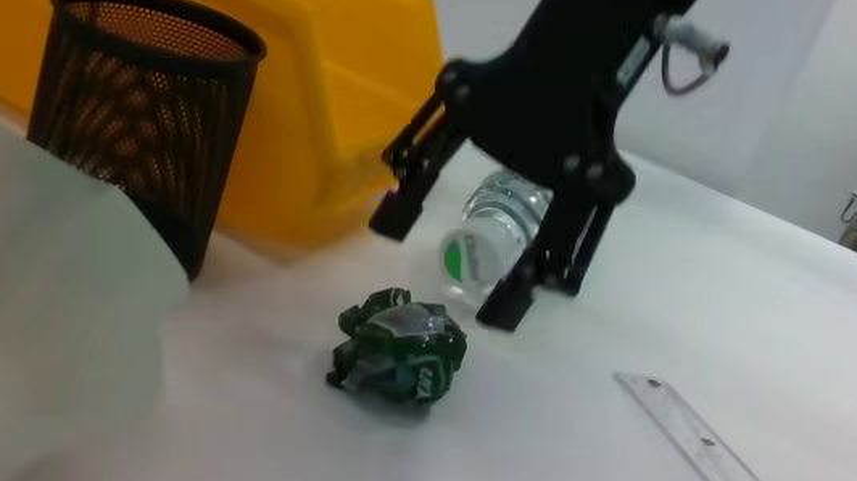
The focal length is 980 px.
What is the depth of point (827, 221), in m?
2.437
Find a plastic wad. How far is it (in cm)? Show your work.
Pixel: (398, 349)
Endpoints: (342, 331), (461, 363)
Apparent size = sqrt((461 - 342)**2 + (363 - 331)**2) = 123 px
Real size ~ 5.1 cm
Depth = focal length * real size / apparent size = 980 * 5.1 / 123 = 40.6 cm
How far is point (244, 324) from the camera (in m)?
0.400
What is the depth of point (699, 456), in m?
0.420
